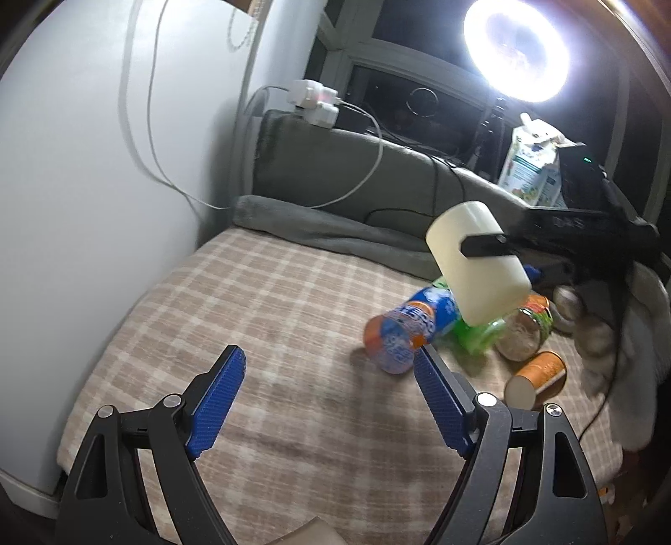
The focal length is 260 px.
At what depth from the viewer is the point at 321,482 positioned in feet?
0.495

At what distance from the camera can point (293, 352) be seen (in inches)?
9.83

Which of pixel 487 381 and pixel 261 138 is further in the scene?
pixel 261 138

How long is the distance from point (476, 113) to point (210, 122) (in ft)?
3.626

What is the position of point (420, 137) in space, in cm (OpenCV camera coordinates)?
(40.8, -64.6, 100.1)

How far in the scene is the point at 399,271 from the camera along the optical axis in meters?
0.428

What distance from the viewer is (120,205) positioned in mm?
211

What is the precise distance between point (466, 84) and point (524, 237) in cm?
112.6

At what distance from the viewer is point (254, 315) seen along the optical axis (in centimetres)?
27.6

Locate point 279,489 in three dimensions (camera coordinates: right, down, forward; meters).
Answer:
(-0.038, 0.154, 0.140)

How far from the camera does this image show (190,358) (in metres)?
0.209

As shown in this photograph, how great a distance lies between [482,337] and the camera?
0.889ft

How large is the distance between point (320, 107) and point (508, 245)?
34.1 cm

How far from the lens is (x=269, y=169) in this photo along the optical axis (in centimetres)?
42.3

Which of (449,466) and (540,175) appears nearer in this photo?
(449,466)

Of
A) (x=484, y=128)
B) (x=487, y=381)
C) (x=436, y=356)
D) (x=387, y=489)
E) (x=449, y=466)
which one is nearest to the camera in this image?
(x=436, y=356)

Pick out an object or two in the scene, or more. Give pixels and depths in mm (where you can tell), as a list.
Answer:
- orange paper cup [536,375]: 215 mm
- grey blanket [335,234]: 420 mm
- blue-and-orange bottle [402,330]: 230 mm
- white wall [84,188]
- checked cloth [260,318]: 276 mm
- jar [524,330]: 281 mm

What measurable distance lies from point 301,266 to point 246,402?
21.9 cm
